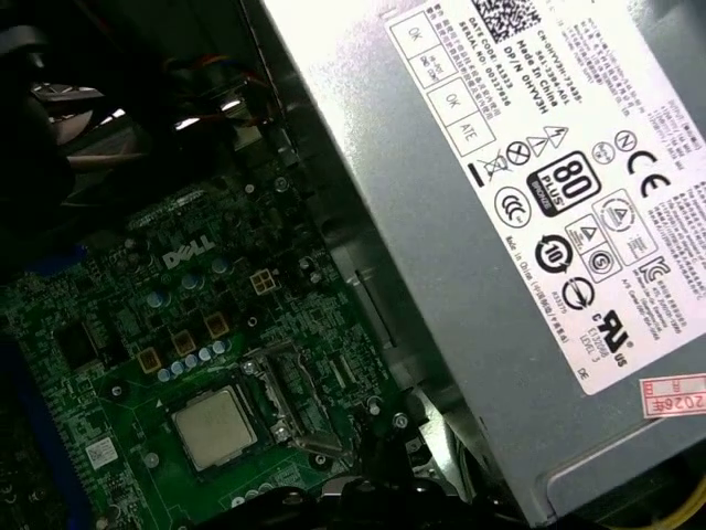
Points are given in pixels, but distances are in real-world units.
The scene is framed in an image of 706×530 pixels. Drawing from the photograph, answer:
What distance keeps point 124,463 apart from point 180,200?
134 millimetres

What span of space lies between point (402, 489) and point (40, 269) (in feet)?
0.679

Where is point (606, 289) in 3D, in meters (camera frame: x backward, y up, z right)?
(-0.079, -0.004, 0.046)

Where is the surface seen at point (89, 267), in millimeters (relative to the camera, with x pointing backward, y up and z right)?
(-220, 1, -134)

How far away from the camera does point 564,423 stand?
77mm

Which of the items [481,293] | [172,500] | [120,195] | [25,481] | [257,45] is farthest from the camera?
[172,500]

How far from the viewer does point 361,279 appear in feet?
0.740

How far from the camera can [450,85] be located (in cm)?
8.2

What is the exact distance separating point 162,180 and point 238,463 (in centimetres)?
13.9

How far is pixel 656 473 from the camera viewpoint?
22.3 cm

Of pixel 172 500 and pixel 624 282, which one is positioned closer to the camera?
pixel 624 282

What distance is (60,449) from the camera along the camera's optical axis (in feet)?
0.689

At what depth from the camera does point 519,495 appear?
7.6cm

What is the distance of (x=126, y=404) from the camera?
21.6 centimetres

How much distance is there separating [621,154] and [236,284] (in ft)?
0.590

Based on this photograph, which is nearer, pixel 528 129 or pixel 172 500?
pixel 528 129

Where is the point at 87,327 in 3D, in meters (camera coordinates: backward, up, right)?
(-0.217, -0.029, -0.133)

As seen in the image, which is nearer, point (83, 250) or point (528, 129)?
point (528, 129)

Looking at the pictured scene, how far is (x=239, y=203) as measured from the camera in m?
0.224

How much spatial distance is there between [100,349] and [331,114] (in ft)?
0.643

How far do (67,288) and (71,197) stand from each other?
0.082m

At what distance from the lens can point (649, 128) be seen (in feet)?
0.267

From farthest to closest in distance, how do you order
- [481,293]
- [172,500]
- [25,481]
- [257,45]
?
[172,500] > [25,481] > [257,45] > [481,293]
